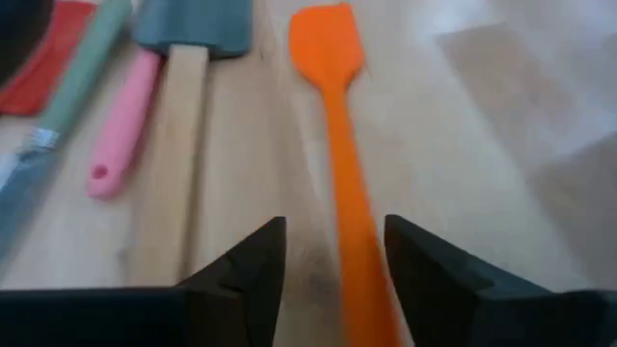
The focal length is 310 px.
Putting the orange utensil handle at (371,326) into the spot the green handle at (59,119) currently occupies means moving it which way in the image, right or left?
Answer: left
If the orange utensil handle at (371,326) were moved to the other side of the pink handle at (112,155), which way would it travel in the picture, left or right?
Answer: left
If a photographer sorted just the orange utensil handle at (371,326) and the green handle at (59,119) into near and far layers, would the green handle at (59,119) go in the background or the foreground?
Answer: the background
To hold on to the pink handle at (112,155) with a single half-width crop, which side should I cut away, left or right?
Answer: right
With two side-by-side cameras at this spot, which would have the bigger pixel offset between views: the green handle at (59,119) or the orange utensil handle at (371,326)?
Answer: the orange utensil handle
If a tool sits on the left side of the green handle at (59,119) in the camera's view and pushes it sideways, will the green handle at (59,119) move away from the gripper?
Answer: no
